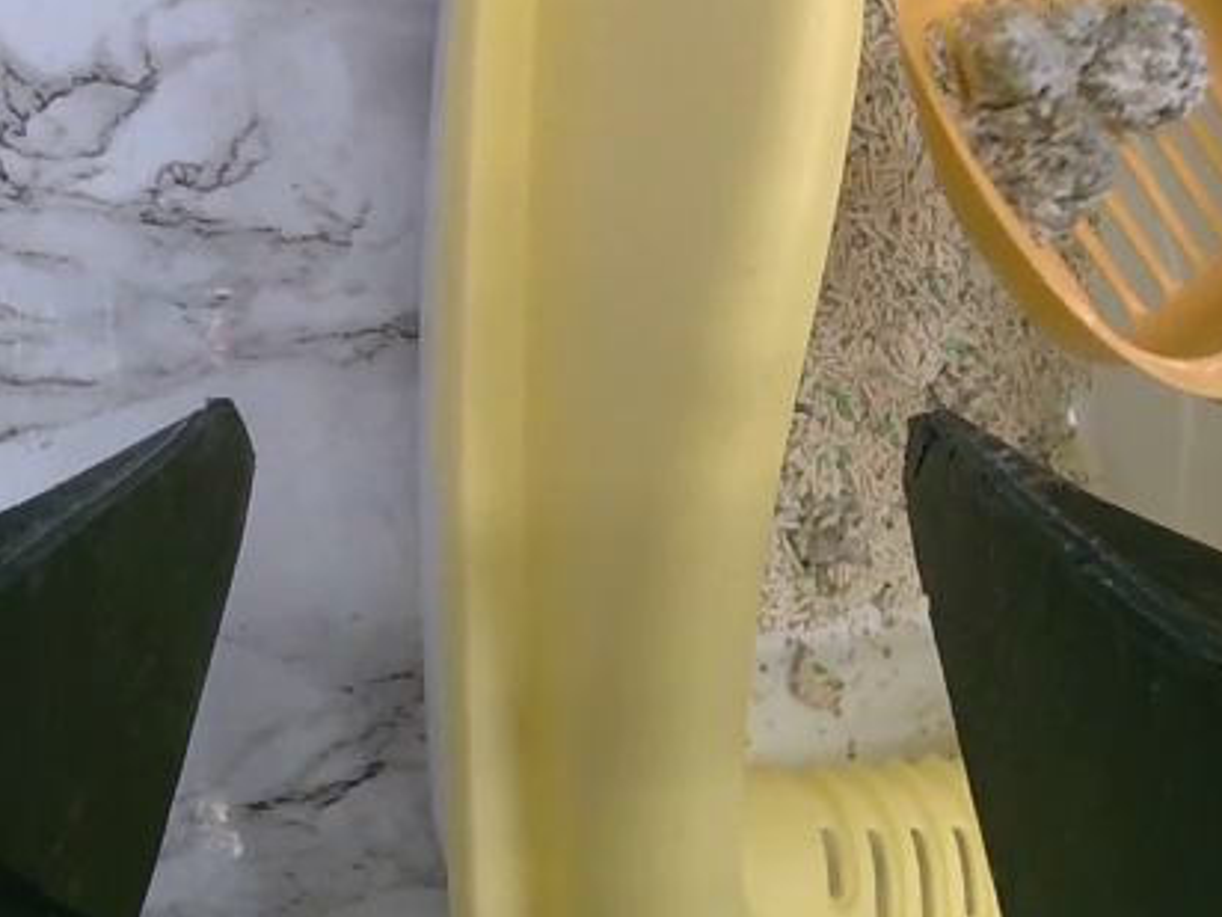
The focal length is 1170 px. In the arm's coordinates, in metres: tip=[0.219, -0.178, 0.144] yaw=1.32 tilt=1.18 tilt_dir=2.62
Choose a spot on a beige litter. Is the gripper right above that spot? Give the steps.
Beige litter: pixel (915, 330)
Spot straight below the gripper: (271, 487)
Error right in the picture ≈ 0.182 m
Error up in the picture ≈ 0.051 m
Picture right, in the arm's axes = (cos(yaw), sin(yaw)) = (cos(1.32), sin(1.32)) = (0.248, 0.969)
Picture up, in the arm's axes = (-sin(yaw), cos(yaw)) = (-0.969, 0.248)
Move = error right · picture right + error up · picture up = 0.182 · (0.248, 0.969) + 0.051 · (-0.969, 0.248) = (-0.004, 0.189) m
Target = tip + move = (0.219, -0.178) + (-0.004, 0.189) = (0.215, 0.011) m
Distance to move = √((-0.004)² + 0.189²) = 0.189 m
Lined up (within 0.02 m)? 0.189 ≥ 0.02, so no
